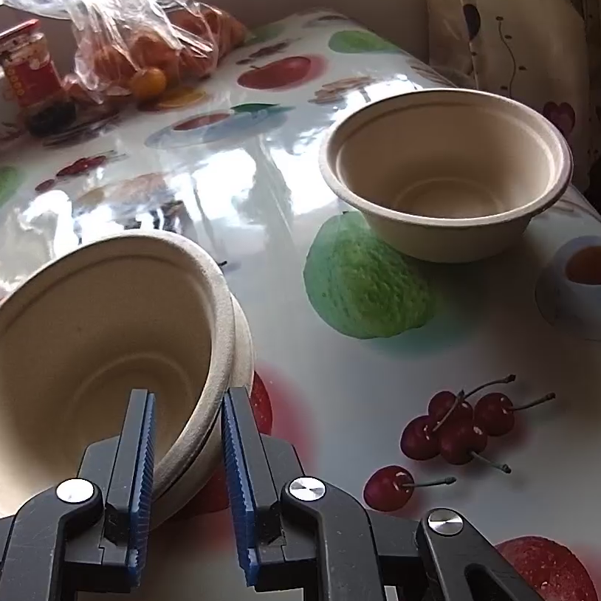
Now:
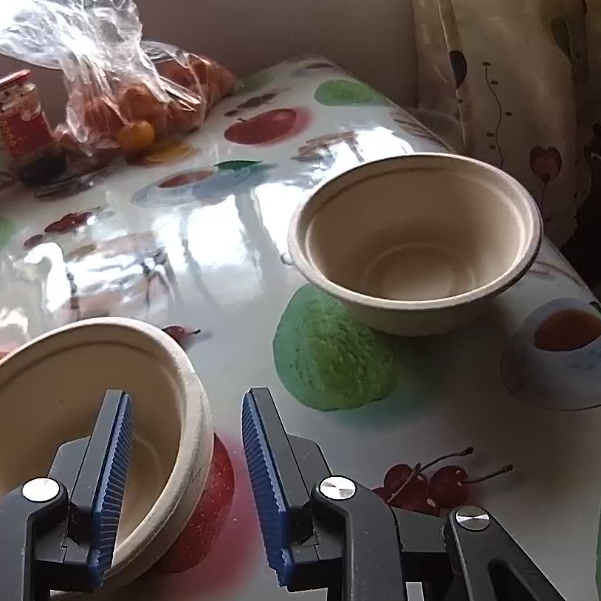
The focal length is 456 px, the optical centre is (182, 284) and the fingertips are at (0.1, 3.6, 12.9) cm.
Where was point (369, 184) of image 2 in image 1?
[395, 116]
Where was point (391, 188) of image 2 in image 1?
[418, 121]
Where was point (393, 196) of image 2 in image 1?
[420, 129]
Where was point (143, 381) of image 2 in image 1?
[172, 303]
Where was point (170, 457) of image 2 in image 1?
[203, 383]
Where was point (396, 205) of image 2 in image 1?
[423, 138]
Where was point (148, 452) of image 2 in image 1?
[175, 373]
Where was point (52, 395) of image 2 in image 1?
[68, 322]
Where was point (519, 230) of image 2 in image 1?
[548, 162]
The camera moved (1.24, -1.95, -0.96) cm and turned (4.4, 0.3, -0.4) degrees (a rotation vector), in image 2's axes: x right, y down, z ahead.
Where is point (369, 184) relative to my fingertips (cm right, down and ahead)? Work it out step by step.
In image 1: (395, 116)
Lens distortion: too large to triangulate
Depth by eye ≈ 24.8 cm
Right of the camera ≈ 11.0 cm
Down from the camera ≈ -5.9 cm
From the fingertips = (right, down, depth) - fingertips = (11.0, -5.9, 24.8) - (0.1, 3.6, 12.9) = (10.9, -9.5, 11.9) cm
Between the fingers? no
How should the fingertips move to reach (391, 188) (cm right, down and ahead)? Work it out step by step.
In image 1: (418, 121)
Lens distortion: too large to triangulate
Depth by eye ≈ 24.5 cm
Right of the camera ≈ 12.4 cm
Down from the camera ≈ -5.7 cm
From the fingertips = (right, down, depth) - fingertips = (12.4, -5.7, 24.5) - (0.1, 3.6, 12.9) = (12.3, -9.3, 11.6) cm
Between the fingers? no
